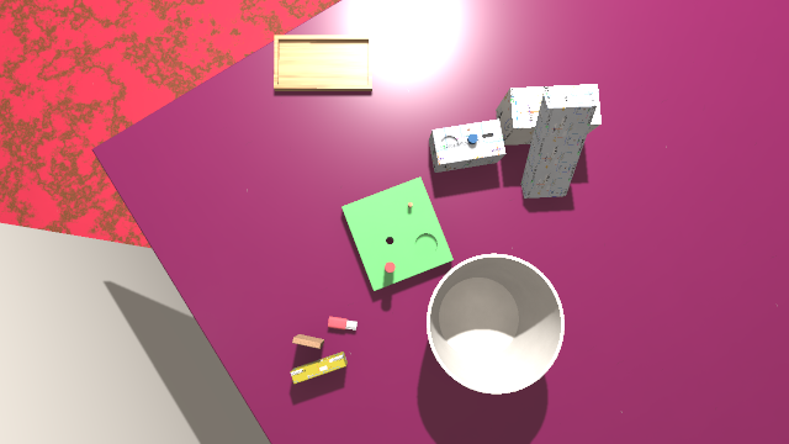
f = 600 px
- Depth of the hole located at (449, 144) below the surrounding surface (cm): 0.5 centimeters
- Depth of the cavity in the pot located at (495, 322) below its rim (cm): 12.5 centimeters
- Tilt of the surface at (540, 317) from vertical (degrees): 11°
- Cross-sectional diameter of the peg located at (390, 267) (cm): 1.4 centimeters
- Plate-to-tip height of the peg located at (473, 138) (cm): 1.0 centimeters
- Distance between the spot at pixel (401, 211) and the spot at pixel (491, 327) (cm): 21.1 centimeters
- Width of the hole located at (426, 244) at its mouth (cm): 3.2 centimeters
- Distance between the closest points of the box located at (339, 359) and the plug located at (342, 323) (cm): 3.0 centimeters
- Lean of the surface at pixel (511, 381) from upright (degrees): 9°
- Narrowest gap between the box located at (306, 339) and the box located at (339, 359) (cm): 1.8 centimeters
